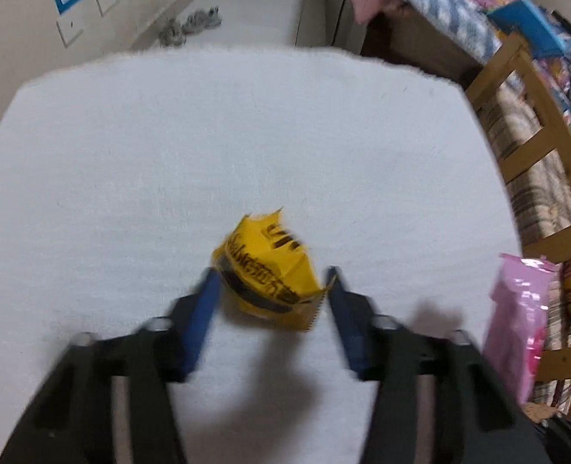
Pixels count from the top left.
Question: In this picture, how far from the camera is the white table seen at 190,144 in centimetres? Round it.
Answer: 16

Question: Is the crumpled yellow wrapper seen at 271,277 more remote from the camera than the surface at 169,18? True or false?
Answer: False

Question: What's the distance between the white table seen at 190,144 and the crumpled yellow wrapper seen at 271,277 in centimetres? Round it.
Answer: 11

